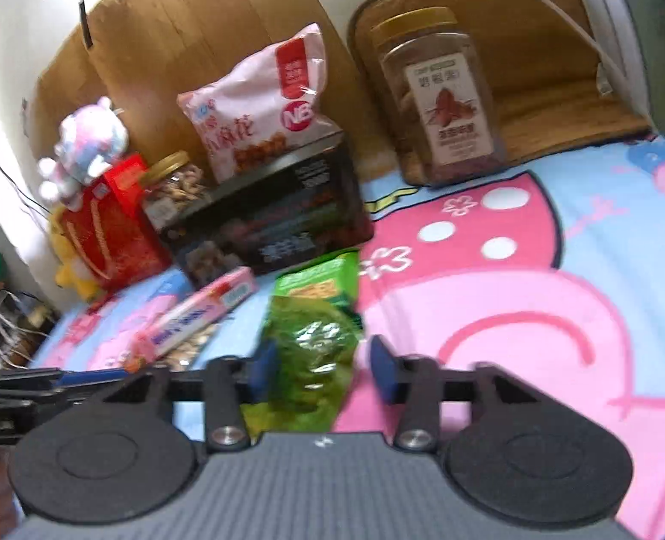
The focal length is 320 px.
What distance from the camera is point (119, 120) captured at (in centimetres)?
44.2

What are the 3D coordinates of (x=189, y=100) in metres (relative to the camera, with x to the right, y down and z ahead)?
(-0.216, -0.260, 0.401)

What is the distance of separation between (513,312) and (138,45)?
0.618 meters

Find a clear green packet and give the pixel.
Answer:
(316, 349)

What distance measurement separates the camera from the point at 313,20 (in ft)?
1.109

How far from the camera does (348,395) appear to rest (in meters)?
0.146

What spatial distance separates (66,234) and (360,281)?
57.6cm

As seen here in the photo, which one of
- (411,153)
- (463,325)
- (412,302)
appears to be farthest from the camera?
(411,153)

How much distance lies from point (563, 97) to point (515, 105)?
0.083 meters

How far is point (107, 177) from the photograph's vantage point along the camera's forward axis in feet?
1.249

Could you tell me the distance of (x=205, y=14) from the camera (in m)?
0.332

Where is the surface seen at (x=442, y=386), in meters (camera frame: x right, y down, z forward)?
(0.031, 0.033, 0.083)

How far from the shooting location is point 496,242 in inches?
7.42

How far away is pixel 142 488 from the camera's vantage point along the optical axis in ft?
0.112

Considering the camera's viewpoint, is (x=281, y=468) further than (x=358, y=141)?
No

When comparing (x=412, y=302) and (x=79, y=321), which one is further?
(x=79, y=321)

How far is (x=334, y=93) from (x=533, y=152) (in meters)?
0.265

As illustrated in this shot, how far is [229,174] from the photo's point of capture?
16.38 inches
